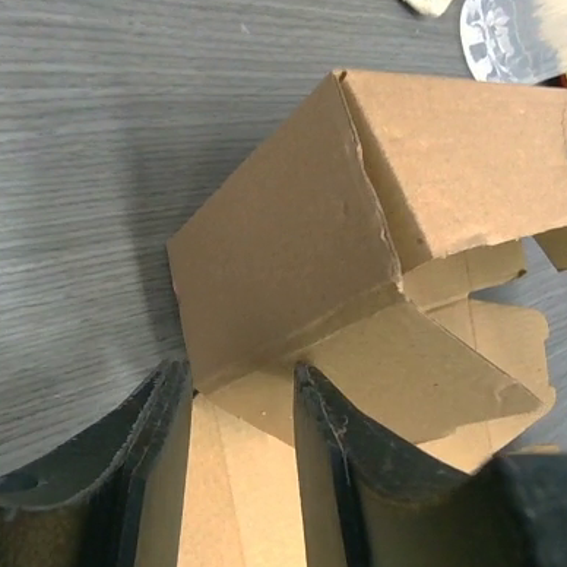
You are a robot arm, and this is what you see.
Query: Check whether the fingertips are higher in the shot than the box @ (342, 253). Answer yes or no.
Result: no
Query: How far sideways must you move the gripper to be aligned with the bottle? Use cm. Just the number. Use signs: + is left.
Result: -16.1
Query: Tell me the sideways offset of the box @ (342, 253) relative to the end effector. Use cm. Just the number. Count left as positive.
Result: -2.4
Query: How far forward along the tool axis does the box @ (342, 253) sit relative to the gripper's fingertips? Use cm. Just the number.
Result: 1.2
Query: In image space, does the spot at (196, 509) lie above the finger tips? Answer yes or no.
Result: no
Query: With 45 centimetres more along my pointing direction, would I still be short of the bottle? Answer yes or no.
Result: no
